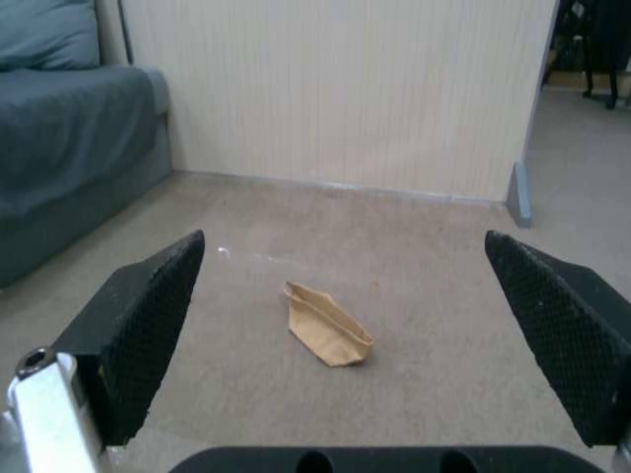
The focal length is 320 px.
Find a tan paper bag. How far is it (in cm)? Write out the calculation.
Position in the image: (329, 332)
Opposite edges: (284, 288), (359, 361)
Size in the image = sqrt((359 - 284)^2 + (361 - 288)^2) = 105 px
True size ≈ 19.8 cm
Depth = focal length * true size / size in the image = 320 * 19.8 / 105 = 60.3 cm
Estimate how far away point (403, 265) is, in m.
0.768
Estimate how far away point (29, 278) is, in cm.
74.2
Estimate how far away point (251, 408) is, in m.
0.481
